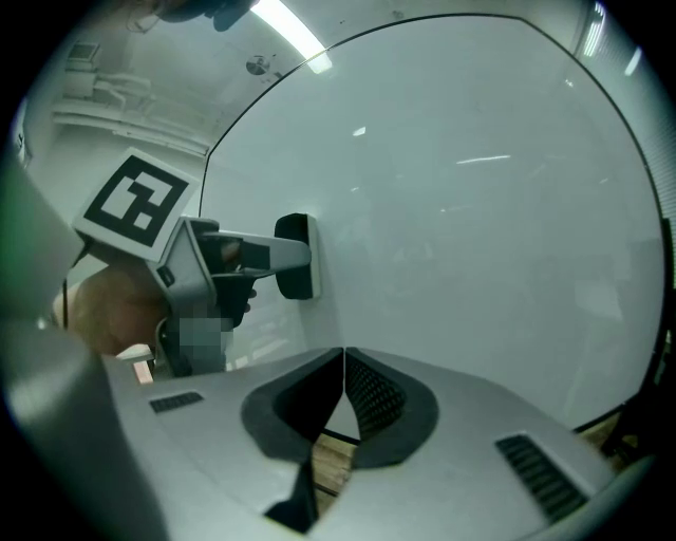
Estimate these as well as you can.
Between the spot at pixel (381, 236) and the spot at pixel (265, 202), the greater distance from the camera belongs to the spot at pixel (265, 202).
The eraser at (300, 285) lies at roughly 191 millimetres from the camera.
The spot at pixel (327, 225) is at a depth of 200 millimetres.
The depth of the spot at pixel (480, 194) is 119 millimetres.
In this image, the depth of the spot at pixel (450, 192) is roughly 133 millimetres.
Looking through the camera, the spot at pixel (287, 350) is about 243 millimetres away.
